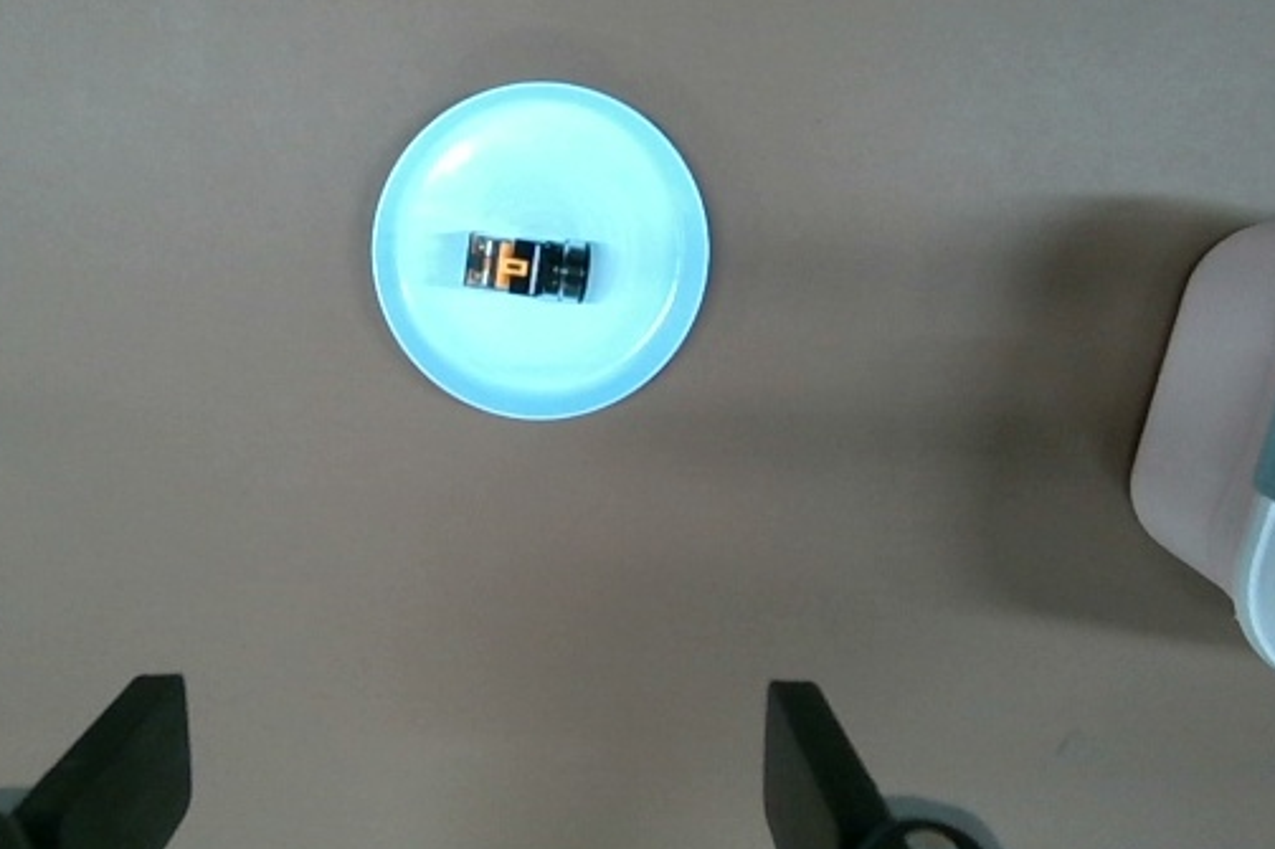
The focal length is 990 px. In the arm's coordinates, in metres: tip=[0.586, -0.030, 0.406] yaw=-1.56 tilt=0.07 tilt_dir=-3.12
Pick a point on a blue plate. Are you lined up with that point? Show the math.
Blue plate: at (533, 160)
Spot straight below the gripper: (520, 362)
Gap right in the image ~ 0.009 m
Gap up in the image ~ 0.114 m
Image right, in the arm's axes = (cos(yaw), sin(yaw)) = (cos(-1.56), sin(-1.56)) = (0.011, -1.000)
Image up, in the arm's axes = (-sin(yaw), cos(yaw)) = (1.000, 0.011)
Move = gap right * image right + gap up * image up = 0.009 * (0.011, -1.000) + 0.114 * (1.000, 0.011) = (0.114, -0.008) m
Goal = tip + move = (0.586, -0.030) + (0.114, -0.008) = (0.700, -0.038) m
Distance to move = sqrt(0.114**2 + (-0.008)**2) = 0.114 m
Lined up (within 0.02 m)? 0.114 >= 0.02, so no
